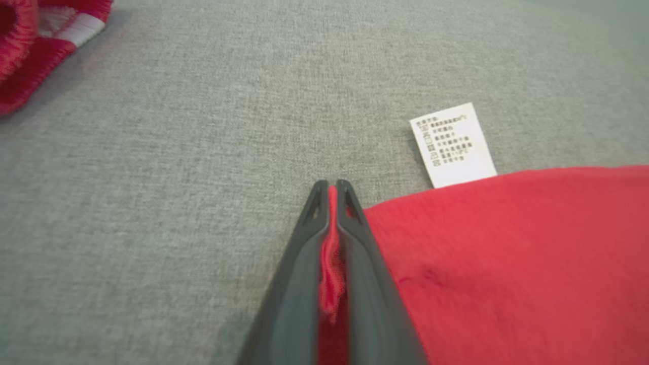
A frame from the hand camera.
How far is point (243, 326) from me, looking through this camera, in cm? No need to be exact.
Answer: The camera is 7 centimeters from point (243, 326).
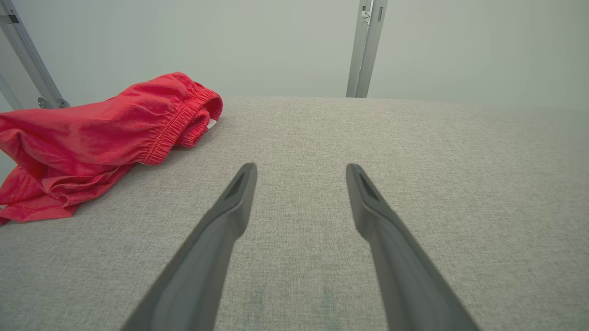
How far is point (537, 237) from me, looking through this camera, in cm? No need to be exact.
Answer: The camera is 18 centimeters from point (537, 237).
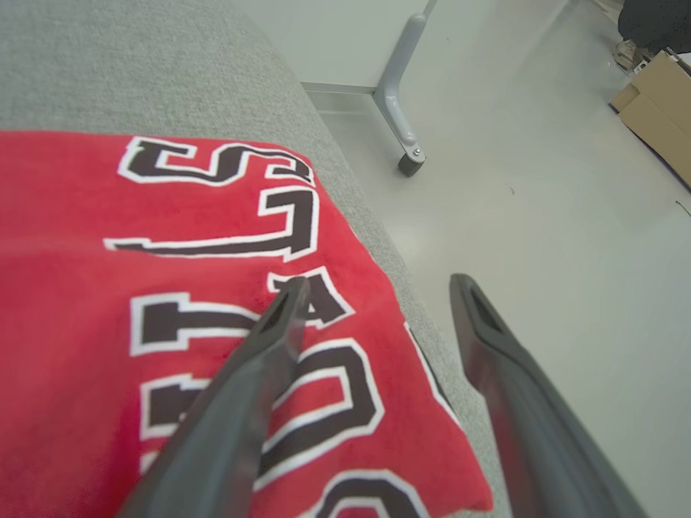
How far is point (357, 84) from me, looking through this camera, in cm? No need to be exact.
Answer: The camera is 77 centimeters from point (357, 84).
